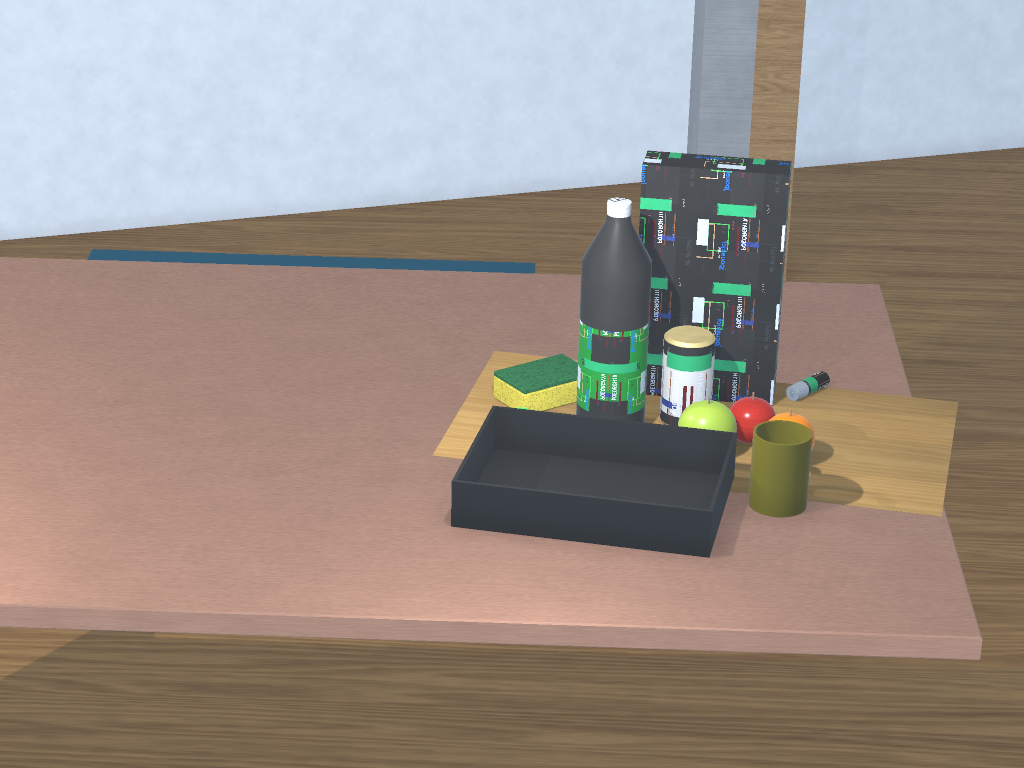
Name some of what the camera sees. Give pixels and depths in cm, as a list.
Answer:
- bin [595, 481]: 299.3 cm
- box [717, 262]: 314.6 cm

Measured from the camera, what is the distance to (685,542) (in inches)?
111.20

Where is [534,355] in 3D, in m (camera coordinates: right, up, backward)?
(0.031, 0.039, -3.350)

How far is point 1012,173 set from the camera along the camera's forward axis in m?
6.557

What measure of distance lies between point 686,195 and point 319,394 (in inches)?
21.67

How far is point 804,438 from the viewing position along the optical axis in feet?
9.632

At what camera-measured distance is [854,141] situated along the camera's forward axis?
21.601 feet

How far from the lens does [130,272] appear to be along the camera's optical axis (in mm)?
3598

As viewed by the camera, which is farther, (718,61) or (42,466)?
(718,61)

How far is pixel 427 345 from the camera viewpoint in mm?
3375

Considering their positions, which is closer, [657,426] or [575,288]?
[657,426]

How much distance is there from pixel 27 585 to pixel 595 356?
77.0 centimetres

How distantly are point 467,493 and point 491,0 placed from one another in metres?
3.409

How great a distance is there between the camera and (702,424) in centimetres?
303.2

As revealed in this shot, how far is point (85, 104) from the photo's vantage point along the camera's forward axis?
5.869m

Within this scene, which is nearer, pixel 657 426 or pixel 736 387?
pixel 657 426

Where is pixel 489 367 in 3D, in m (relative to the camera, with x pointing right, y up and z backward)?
(-0.031, 0.022, -3.310)

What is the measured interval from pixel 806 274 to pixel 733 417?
2842 millimetres
